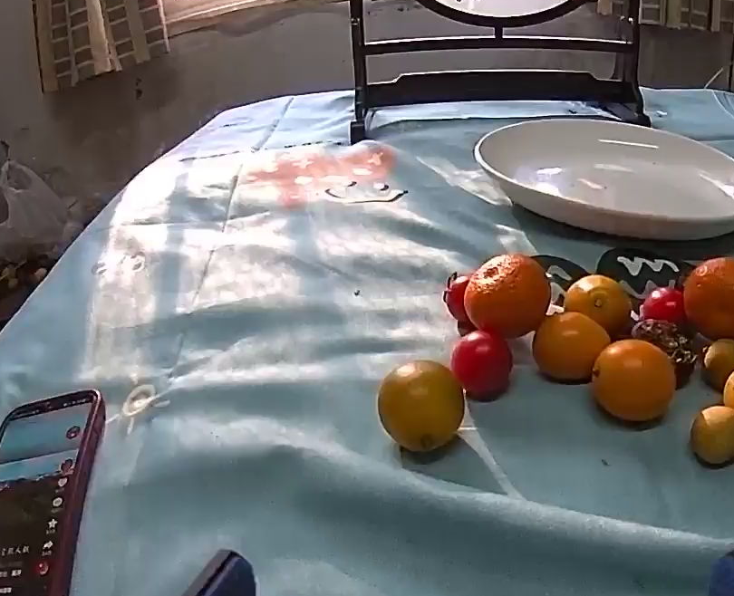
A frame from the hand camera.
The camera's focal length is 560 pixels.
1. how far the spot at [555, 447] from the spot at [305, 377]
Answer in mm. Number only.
134
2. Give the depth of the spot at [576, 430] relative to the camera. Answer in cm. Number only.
23.5
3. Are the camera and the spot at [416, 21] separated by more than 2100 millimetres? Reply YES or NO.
NO
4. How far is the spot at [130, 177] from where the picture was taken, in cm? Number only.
138.5
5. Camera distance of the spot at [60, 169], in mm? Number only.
1379
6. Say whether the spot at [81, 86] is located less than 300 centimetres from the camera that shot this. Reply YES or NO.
YES
